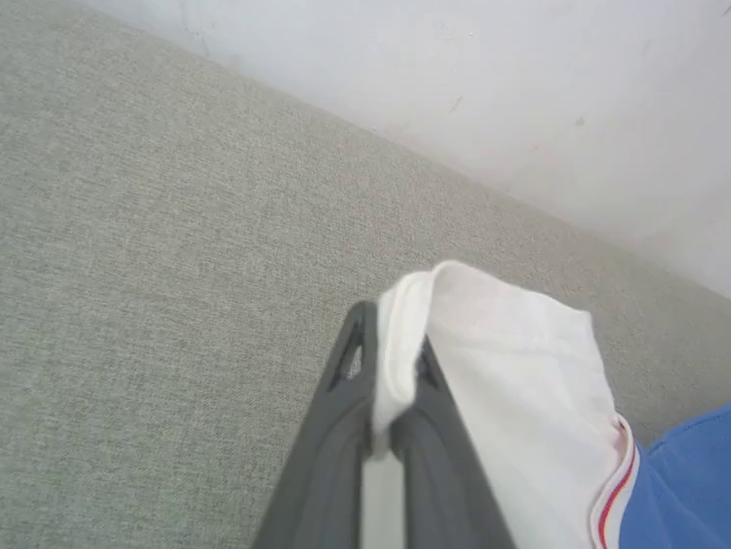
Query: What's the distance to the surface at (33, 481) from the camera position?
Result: About 15.6 cm
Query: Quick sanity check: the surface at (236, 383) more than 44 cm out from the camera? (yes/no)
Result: No
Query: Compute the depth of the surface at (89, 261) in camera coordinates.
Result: About 20.1 cm
